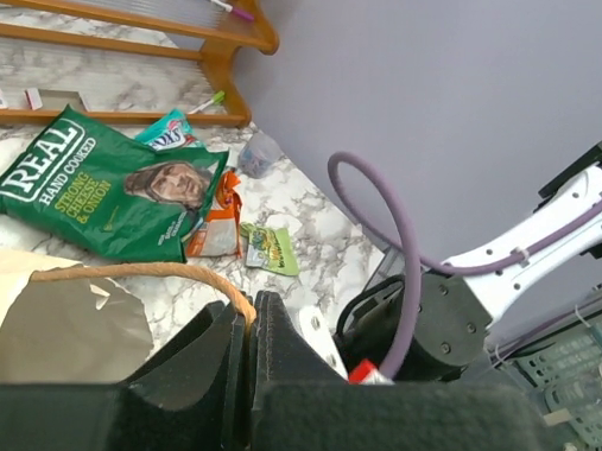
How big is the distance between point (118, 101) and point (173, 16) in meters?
0.16

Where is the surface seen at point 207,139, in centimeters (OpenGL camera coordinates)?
(-16.2, 14.8, -80.2)

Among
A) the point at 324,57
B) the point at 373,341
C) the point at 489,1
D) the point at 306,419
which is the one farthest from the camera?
the point at 324,57

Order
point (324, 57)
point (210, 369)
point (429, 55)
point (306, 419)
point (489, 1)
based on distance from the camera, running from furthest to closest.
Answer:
1. point (324, 57)
2. point (429, 55)
3. point (489, 1)
4. point (210, 369)
5. point (306, 419)

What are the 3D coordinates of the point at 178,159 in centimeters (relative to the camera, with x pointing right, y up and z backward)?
(-15.8, 8.5, -59.8)

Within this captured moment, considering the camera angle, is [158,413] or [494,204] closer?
[158,413]

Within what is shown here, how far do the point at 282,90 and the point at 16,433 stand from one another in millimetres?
910

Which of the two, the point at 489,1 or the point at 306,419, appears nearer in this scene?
the point at 306,419

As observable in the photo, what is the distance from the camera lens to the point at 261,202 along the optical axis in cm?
78.6

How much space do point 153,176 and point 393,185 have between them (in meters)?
0.47

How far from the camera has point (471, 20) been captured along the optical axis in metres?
0.71

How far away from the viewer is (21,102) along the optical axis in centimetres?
60.2

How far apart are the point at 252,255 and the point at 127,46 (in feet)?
1.45

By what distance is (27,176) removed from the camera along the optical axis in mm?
502

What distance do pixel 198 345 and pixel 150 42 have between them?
900 mm

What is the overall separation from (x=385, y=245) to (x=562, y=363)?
38.6cm

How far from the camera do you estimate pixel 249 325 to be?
0.11m

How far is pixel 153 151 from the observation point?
0.62m

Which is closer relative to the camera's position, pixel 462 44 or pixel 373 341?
pixel 373 341

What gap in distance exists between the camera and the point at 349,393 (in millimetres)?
32

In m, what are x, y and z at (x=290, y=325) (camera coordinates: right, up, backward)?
(-0.003, -0.023, -0.108)

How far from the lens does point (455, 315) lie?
11.12 inches

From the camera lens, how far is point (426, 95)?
786 mm
